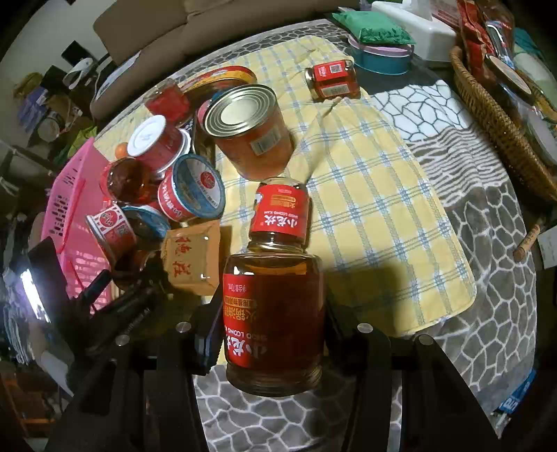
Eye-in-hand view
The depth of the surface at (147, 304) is 5.9 inches.
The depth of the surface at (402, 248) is 6.8 inches.
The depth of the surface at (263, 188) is 6.9 inches.
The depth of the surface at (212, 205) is 8.6 inches.
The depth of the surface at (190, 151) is 8.5 inches.
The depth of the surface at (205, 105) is 8.9 inches.
